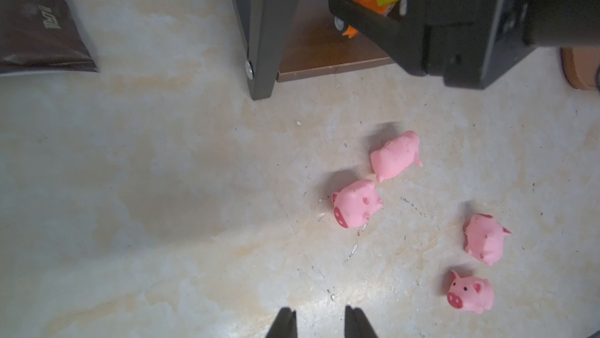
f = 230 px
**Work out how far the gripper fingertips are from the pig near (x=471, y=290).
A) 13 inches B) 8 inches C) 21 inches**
B)

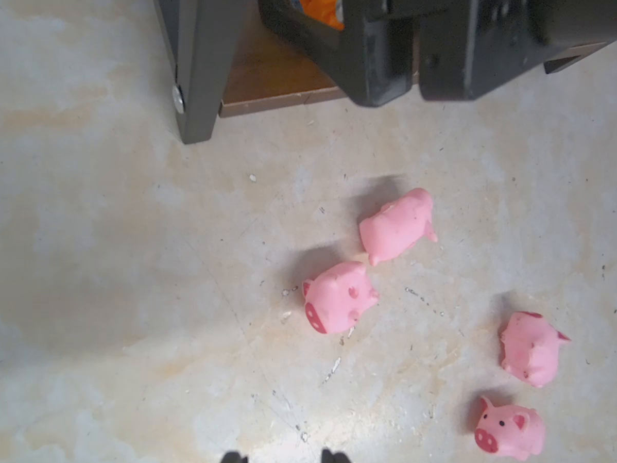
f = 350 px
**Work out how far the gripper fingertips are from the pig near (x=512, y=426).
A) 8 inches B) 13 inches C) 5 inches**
A)

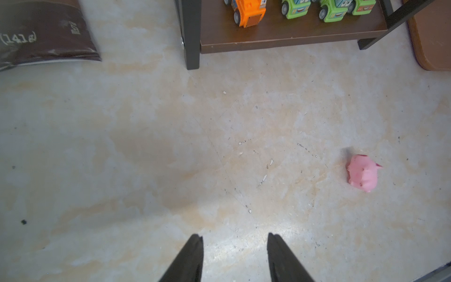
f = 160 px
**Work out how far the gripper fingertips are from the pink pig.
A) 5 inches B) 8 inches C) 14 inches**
B)

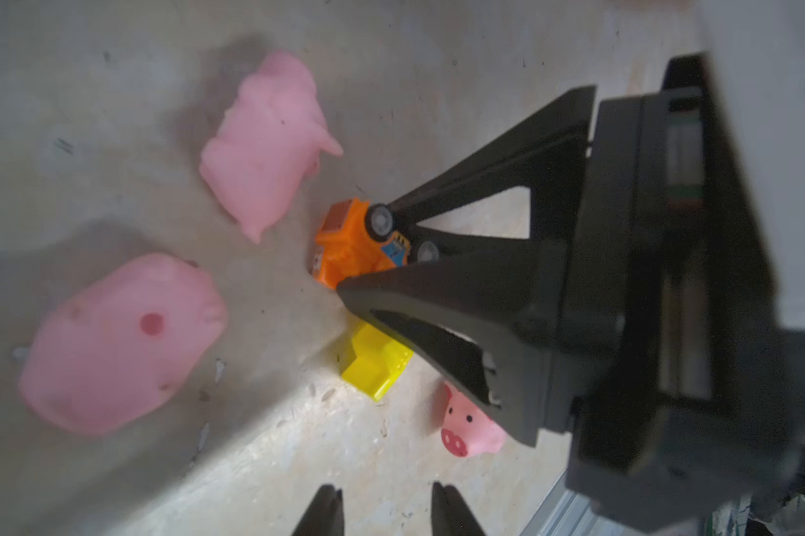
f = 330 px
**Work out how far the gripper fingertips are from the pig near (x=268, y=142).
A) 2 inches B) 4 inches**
B)

